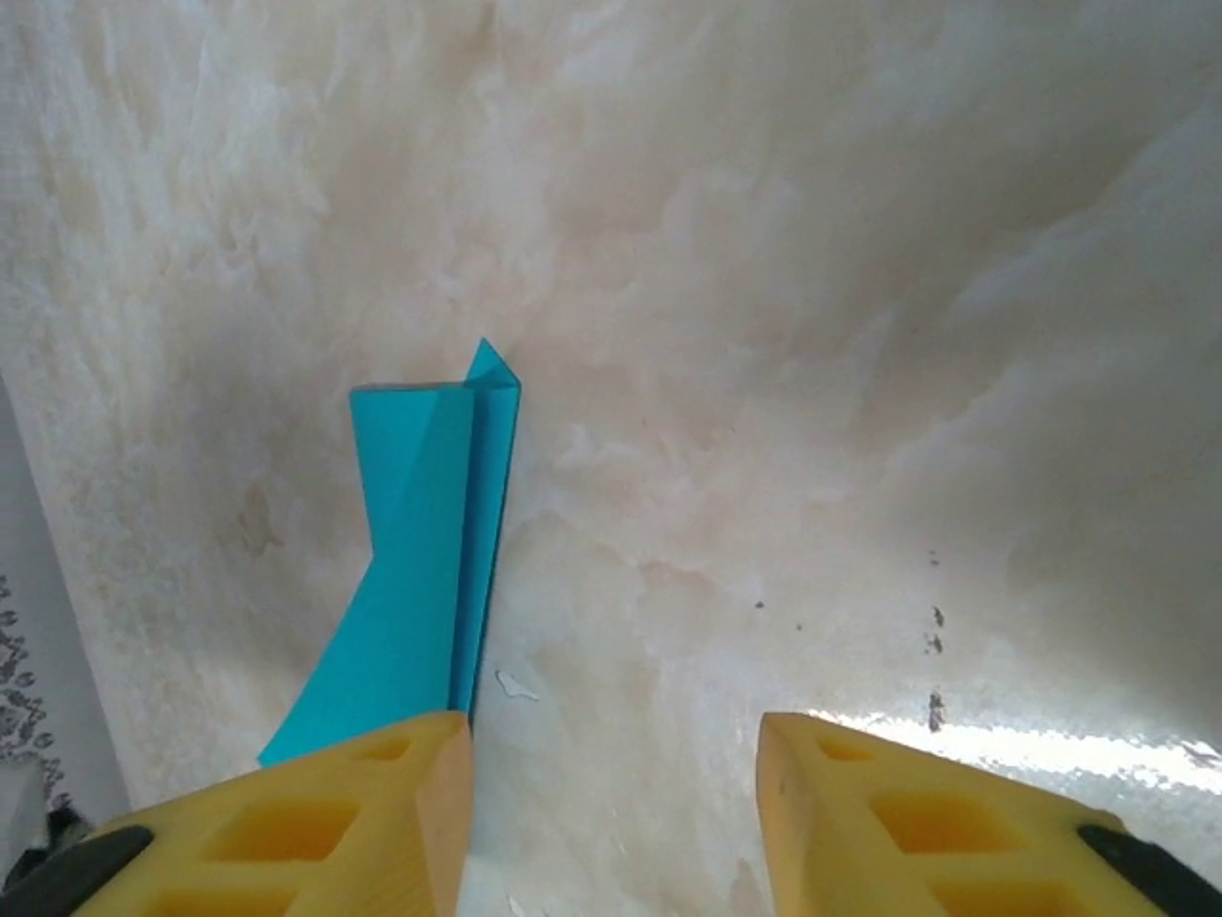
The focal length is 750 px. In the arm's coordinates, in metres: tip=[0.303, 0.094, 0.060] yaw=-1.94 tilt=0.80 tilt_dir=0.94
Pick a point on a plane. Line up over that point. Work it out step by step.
Plane: pixel (422, 574)
Going straight down, the gripper lands at: (822, 619)
Error right in the picture ≈ -0.093 m
Error up in the picture ≈ -0.014 m, after correcting for the viewing angle (in raw pixels, the point is above the landing spot)
Picture right, in the arm's axes = (cos(yaw), sin(yaw)) = (cos(-1.94), sin(-1.94)) = (-0.361, -0.933)
Picture up, in the arm's axes = (-sin(yaw), cos(yaw)) = (0.933, -0.361)
Move = error right * picture right + error up * picture up = -0.093 * (-0.361, -0.933) + (-0.014) * (0.933, -0.361) = (0.021, 0.092) m
Goal = tip + move = (0.303, 0.094) + (0.021, 0.092) = (0.324, 0.186) m
Length of the move = sqrt(0.021^2 + 0.092^2) = 0.094 m
Lined up before the move (within 0.02 m)? 0.094 >= 0.02, so no
